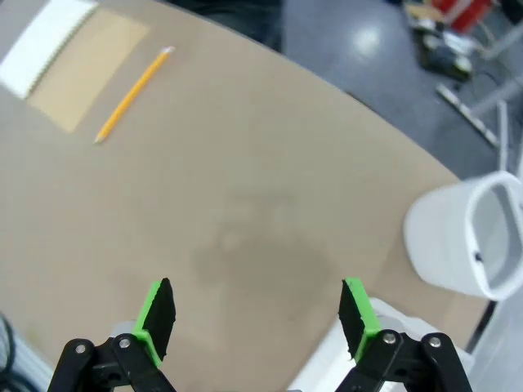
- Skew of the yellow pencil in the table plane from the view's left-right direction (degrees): 57
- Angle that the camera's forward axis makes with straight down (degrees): 7
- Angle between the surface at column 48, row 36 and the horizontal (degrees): 1
